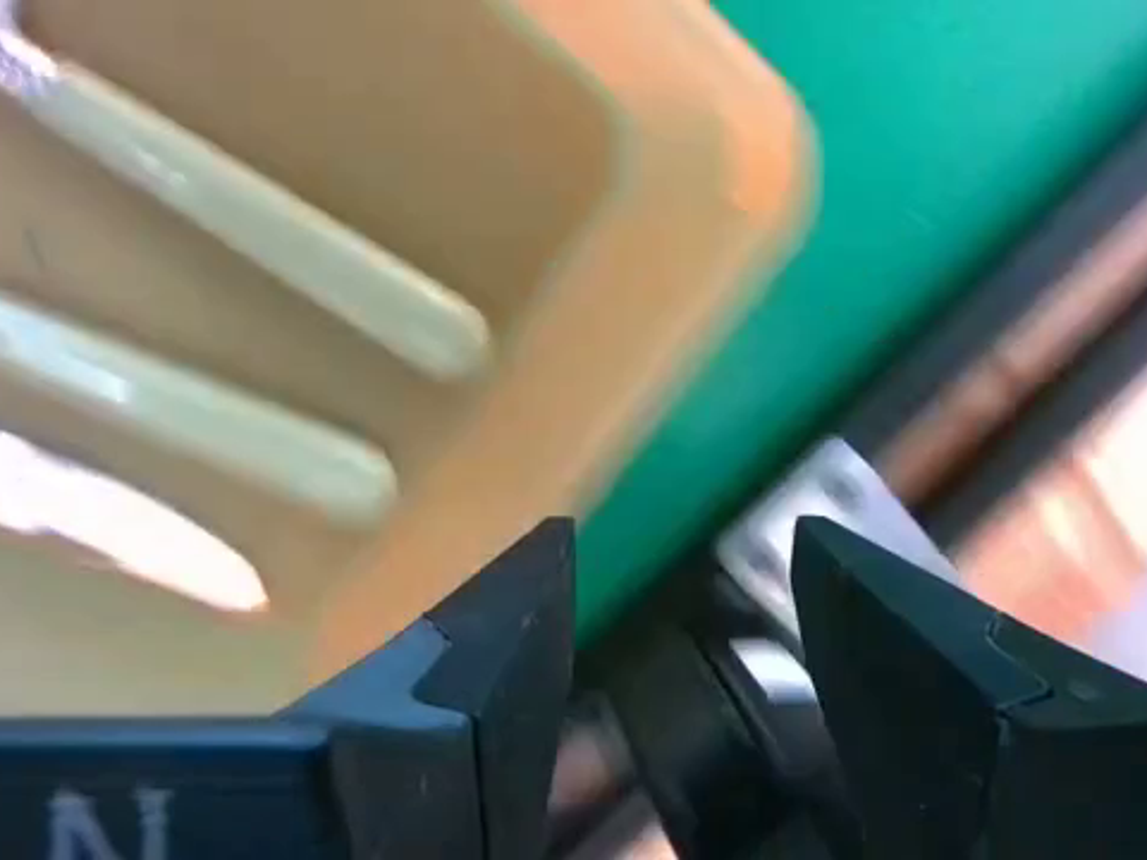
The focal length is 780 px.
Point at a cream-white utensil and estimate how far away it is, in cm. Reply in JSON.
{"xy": [350, 275], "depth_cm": 17.3}
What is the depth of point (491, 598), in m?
0.078
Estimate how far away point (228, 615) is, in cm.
19.7
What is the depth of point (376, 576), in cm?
20.5
